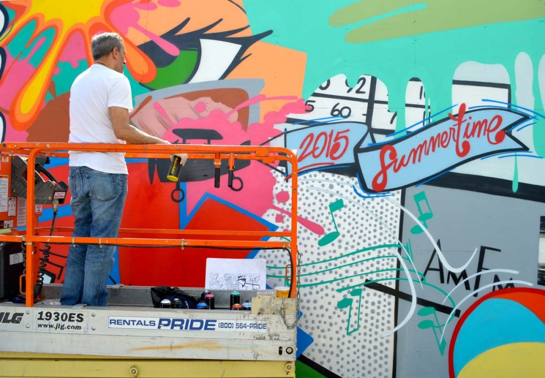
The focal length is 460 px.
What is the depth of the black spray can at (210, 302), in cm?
324.4
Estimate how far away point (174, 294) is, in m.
3.303
